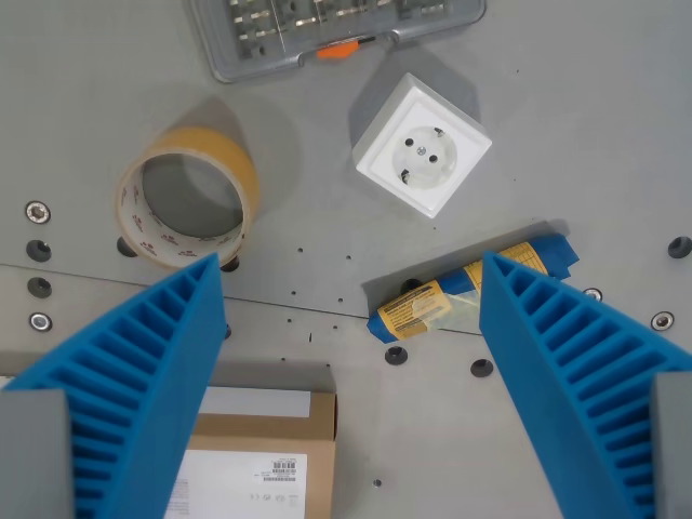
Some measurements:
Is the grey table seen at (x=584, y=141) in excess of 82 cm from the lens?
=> No
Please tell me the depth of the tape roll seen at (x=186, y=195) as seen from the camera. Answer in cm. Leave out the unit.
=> 46.0
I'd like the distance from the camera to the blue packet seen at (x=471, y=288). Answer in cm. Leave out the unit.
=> 46.5
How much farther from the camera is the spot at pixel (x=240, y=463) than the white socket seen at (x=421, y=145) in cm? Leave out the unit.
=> 7.2
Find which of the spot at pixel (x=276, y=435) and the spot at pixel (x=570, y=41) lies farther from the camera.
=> spot at pixel (x=276, y=435)
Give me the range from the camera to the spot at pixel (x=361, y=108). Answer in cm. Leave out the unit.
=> 43.4
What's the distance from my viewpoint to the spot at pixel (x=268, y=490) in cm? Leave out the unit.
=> 49.5
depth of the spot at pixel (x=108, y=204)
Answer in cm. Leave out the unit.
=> 46.3
